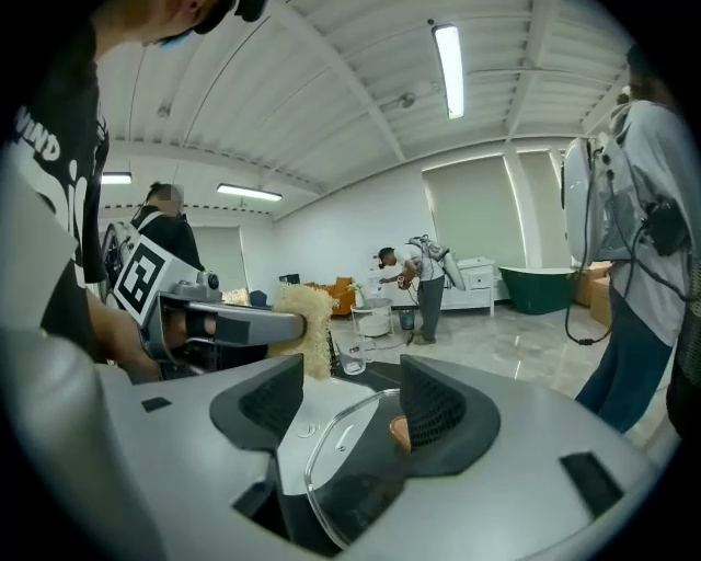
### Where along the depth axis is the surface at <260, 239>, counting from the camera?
Estimated at 4.13 meters.

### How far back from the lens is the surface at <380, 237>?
Around 3.07 meters.

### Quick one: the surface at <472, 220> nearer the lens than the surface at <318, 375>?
Nope

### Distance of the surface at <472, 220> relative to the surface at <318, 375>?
Around 3.22 meters.

